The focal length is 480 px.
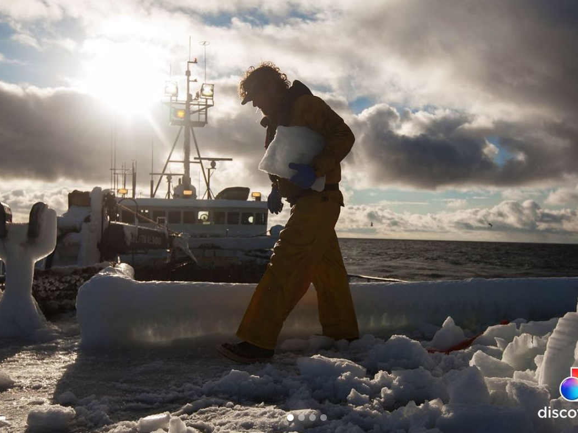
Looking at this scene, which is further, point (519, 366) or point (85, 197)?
point (85, 197)

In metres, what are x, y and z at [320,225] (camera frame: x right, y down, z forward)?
(0.18, 0.05, 2.82)

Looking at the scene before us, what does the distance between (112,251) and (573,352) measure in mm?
6558

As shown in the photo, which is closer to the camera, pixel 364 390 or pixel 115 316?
pixel 364 390

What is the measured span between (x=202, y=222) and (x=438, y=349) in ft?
53.8

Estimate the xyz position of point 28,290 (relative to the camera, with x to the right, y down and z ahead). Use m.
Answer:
(-1.75, 0.50, 3.22)

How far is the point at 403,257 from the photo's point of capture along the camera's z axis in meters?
55.8

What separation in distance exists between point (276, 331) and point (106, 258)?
5253 mm

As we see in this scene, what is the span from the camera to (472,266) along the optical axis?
42.0m

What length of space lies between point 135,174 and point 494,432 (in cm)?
1929

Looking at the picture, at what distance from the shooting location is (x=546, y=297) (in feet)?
11.8

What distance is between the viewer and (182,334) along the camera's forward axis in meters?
2.88

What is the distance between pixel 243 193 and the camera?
67.9 feet

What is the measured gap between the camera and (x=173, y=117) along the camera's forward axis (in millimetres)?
21836

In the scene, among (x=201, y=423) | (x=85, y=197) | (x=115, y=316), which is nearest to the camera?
(x=201, y=423)

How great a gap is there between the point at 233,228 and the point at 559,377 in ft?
57.5

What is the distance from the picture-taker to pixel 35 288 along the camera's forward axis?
14.9 feet

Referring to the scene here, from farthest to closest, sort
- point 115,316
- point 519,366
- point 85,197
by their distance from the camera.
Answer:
point 85,197 > point 115,316 > point 519,366

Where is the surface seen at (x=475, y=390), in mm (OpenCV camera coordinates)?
(579, 540, 1499)

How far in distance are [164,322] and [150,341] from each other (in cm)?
14

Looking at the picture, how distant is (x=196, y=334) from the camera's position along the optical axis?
9.52ft

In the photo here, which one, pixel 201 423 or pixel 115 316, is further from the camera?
pixel 115 316

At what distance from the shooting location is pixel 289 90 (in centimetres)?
296
